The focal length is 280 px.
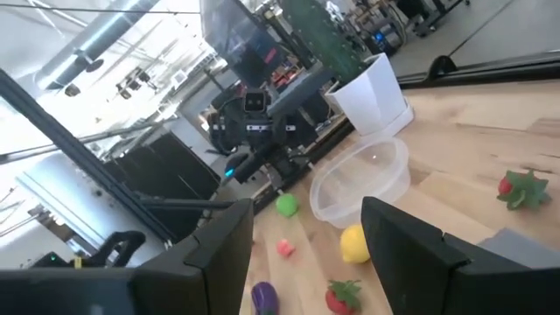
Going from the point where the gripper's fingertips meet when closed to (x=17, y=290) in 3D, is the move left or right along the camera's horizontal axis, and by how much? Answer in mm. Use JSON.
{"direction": "left", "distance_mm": 44}

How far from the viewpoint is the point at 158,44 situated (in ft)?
13.74

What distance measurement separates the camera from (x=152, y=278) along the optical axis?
0.132ft

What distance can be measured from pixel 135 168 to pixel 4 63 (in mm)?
2151

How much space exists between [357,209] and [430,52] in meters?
4.10

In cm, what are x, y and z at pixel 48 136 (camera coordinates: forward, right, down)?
(68.9, -57.3, -5.4)

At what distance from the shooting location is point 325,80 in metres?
1.19

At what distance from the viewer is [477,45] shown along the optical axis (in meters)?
2.89

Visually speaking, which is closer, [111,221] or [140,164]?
[111,221]

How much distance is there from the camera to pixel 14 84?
675mm

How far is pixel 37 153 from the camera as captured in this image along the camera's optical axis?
142.44 inches

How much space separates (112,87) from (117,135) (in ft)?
2.52

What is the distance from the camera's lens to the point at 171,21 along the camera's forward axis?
13.614ft

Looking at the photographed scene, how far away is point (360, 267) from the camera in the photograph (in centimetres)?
35.4

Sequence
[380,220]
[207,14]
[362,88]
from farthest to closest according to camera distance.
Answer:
1. [207,14]
2. [362,88]
3. [380,220]

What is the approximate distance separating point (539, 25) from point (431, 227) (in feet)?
10.88

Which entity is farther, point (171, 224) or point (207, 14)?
point (207, 14)

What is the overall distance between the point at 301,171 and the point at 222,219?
67.5cm

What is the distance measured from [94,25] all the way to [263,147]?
387.0cm

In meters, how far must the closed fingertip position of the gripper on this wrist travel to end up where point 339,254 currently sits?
0.33

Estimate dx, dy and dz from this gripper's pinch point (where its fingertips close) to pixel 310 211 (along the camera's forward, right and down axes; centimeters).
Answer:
(46.0, 4.6, 8.6)

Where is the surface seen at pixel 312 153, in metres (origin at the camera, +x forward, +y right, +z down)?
(0.803, 0.088, -0.015)

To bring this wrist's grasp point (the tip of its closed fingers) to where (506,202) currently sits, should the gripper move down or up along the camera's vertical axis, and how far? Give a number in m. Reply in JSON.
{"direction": "down", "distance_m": 0.023}

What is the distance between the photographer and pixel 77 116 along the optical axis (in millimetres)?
4132

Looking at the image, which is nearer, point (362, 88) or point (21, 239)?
point (362, 88)

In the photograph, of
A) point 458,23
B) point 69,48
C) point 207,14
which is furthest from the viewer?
point 458,23

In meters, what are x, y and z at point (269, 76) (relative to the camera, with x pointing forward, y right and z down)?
(1.230, -0.055, -0.358)
